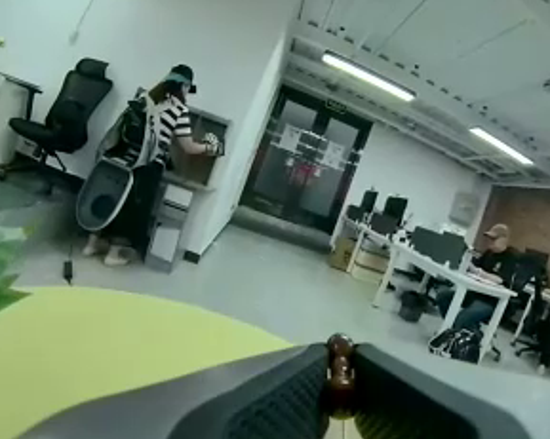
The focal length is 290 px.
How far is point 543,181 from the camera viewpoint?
326.2 cm

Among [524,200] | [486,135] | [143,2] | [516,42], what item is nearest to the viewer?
[516,42]

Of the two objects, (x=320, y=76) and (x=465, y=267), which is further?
(x=320, y=76)

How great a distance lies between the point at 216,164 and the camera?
2.370 meters

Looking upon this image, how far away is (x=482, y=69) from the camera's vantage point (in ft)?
7.143

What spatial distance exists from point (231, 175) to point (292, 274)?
1.222 metres

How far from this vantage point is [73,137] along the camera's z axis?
6.868ft

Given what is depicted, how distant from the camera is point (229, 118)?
93.03 inches

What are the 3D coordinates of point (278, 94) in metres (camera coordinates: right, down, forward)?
(0.017, -1.931, 4.193)

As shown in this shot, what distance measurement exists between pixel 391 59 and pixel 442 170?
6.632ft

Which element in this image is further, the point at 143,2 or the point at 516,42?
the point at 143,2

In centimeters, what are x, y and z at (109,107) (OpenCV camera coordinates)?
(-145.6, -93.1, 227.6)

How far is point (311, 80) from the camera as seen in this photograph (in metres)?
3.969

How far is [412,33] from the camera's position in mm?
2207

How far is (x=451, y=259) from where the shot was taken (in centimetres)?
195.5

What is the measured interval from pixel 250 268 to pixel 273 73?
2.002 metres

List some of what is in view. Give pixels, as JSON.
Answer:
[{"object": "thin spoon", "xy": [335, 373]}]

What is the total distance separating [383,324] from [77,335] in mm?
2610
